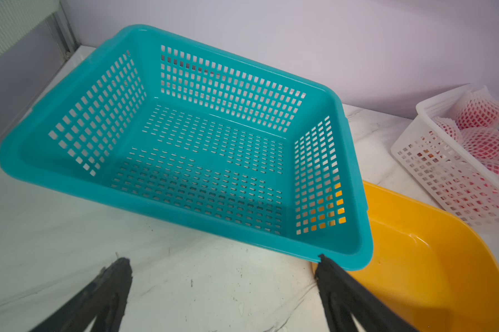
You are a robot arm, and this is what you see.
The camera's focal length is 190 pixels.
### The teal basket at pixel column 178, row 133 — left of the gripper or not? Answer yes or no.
yes

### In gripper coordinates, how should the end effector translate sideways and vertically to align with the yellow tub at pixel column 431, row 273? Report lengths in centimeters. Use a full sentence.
In the tool frame, pointing the fingers straight at the yellow tub at pixel column 431, row 273 calls for a shift of 32.0 cm to the right and 19.0 cm down.

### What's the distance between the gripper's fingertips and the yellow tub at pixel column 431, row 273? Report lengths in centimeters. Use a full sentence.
From the fingertips, the distance to the yellow tub at pixel column 431, row 273 comes to 39.3 cm.

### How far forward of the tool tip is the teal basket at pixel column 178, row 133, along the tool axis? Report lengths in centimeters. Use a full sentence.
The fingertips would draw level with the teal basket at pixel column 178, row 133 after a forward move of 25.5 cm.

